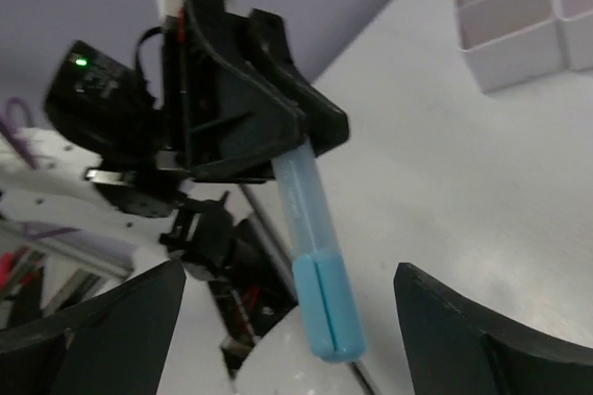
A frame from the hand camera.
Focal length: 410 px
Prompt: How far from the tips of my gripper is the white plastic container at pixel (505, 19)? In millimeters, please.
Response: around 448mm

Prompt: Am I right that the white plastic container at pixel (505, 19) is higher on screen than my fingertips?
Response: yes

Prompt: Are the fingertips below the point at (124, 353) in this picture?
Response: no

